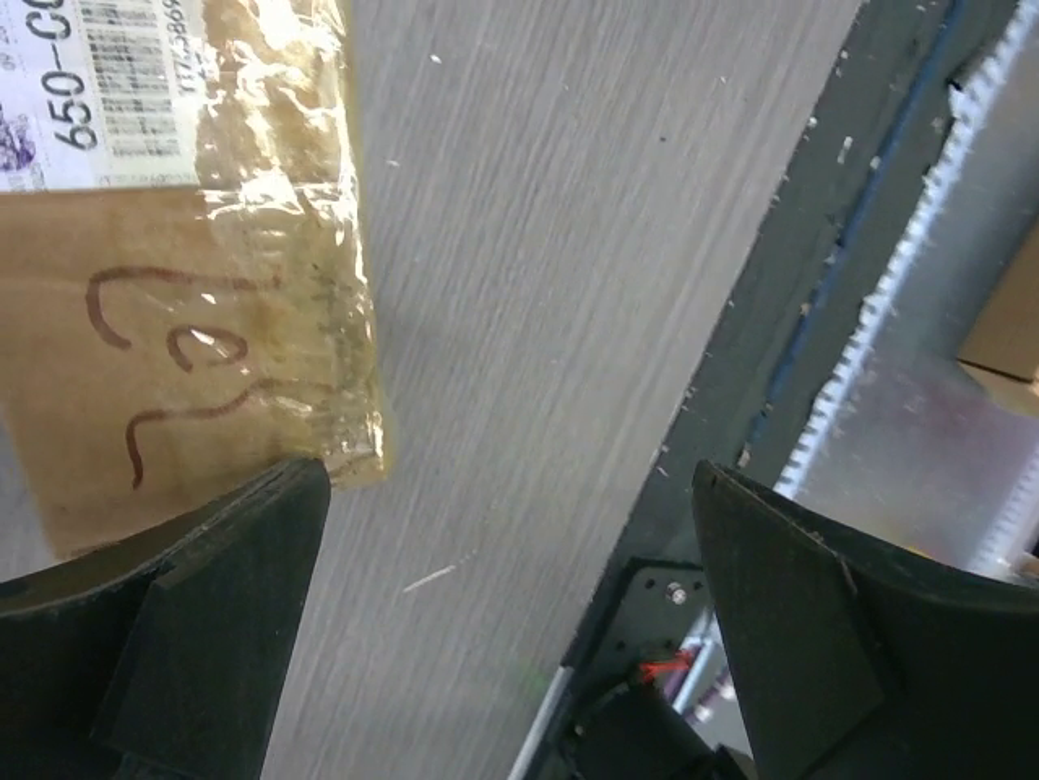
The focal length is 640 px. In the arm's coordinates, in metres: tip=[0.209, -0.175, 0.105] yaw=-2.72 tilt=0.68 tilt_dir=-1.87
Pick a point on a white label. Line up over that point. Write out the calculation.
White label: at (103, 82)
Spot straight below the gripper: (382, 354)
Gap right in the picture ≈ -0.066 m
Gap up in the picture ≈ 0.081 m
Picture right, in the arm's axes = (cos(yaw), sin(yaw)) = (cos(-2.72), sin(-2.72)) = (-0.912, -0.409)
Picture up, in the arm's axes = (-sin(yaw), cos(yaw)) = (0.409, -0.912)
Move = gap right × picture right + gap up × picture up = -0.066 × (-0.912, -0.409) + 0.081 × (0.409, -0.912) = (0.093, -0.047) m
Goal = tip + move = (0.209, -0.175) + (0.093, -0.047) = (0.302, -0.222) m
Distance to move = √(0.093² + (-0.047)²) = 0.104 m
Lined up before the move (within 0.02 m)? 0.104 ≥ 0.02, so no
